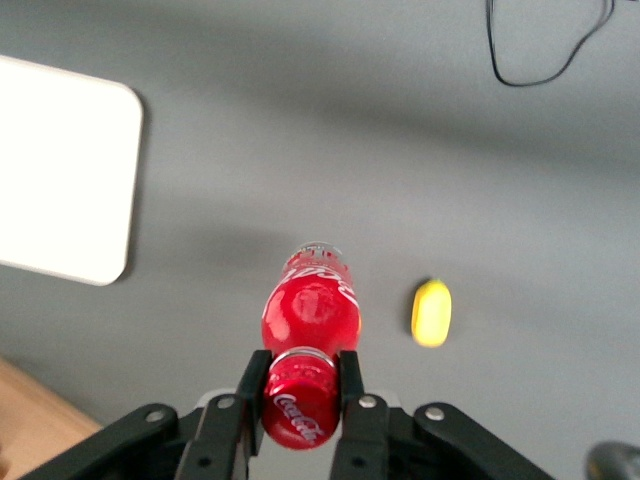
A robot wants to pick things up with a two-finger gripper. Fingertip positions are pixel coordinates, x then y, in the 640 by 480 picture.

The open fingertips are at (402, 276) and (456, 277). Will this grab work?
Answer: No

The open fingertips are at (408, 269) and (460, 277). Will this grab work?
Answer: No

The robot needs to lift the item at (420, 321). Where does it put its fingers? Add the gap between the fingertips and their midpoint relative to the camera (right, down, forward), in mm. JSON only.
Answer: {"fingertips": [[405, 306], [453, 311]], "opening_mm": 64, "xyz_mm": [138, 91, 510]}

